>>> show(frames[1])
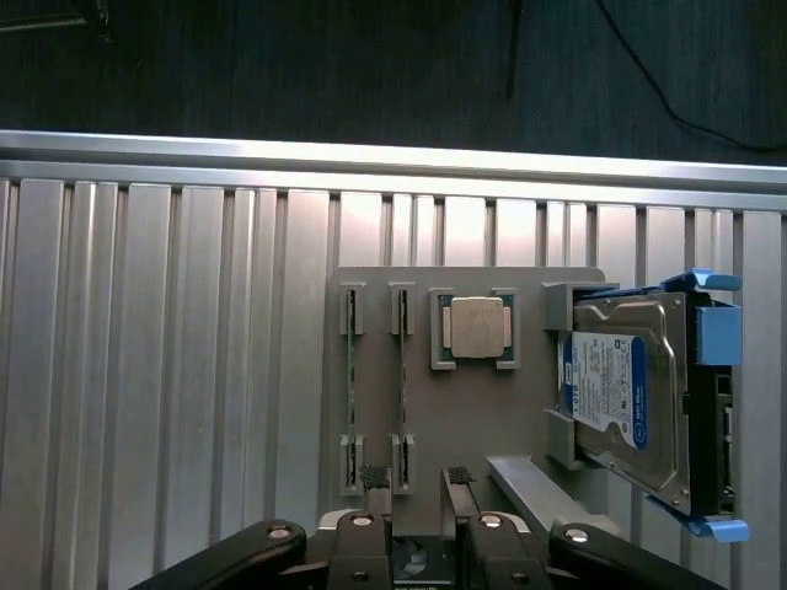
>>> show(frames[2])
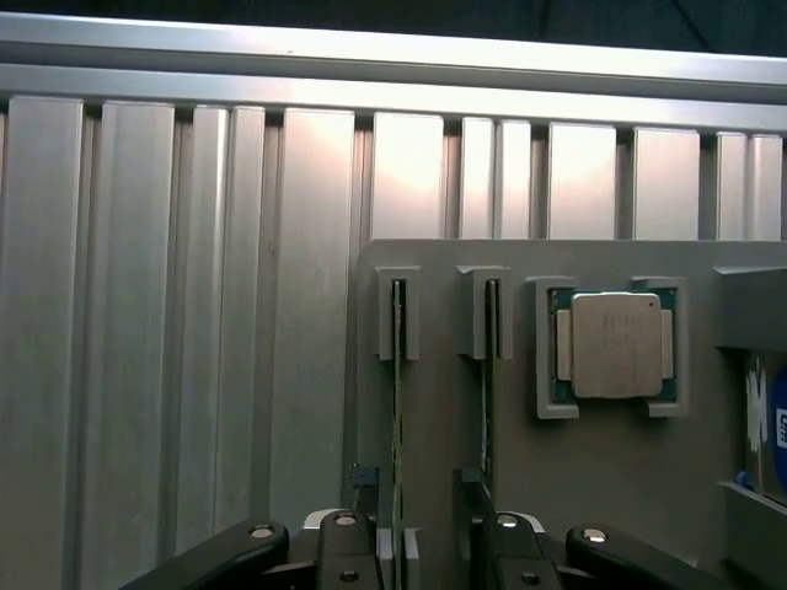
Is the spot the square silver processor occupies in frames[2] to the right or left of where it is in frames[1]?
right

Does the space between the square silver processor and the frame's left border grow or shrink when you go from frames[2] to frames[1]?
shrink

